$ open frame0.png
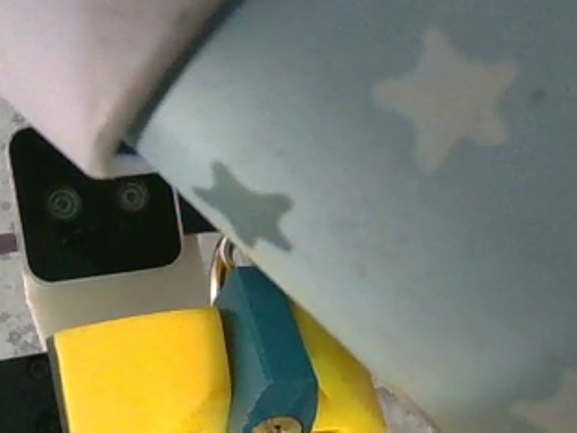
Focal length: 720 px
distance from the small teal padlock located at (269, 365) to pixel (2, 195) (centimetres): 73.3
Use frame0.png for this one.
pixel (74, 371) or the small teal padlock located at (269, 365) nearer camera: small teal padlock located at (269, 365)
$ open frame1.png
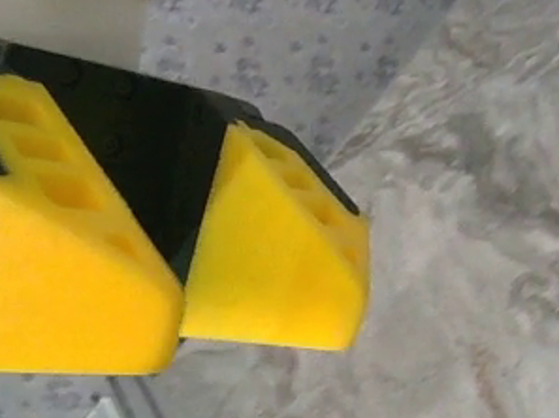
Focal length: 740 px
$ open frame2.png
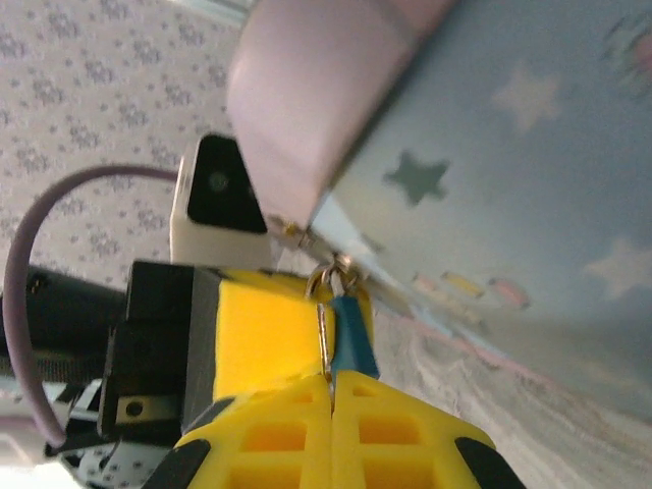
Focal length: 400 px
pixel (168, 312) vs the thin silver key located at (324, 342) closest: thin silver key located at (324, 342)
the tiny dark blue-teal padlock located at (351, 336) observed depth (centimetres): 10.6
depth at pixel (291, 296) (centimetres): 11.7
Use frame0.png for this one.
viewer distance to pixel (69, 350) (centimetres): 12.2
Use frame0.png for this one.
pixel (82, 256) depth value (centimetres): 19.3
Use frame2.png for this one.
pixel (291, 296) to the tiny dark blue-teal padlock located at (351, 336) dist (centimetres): 2.2
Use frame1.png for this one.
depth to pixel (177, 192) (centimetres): 19.7
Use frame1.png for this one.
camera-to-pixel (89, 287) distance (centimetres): 11.3
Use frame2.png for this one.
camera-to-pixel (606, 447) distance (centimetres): 14.5
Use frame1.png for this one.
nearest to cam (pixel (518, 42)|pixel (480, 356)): pixel (480, 356)
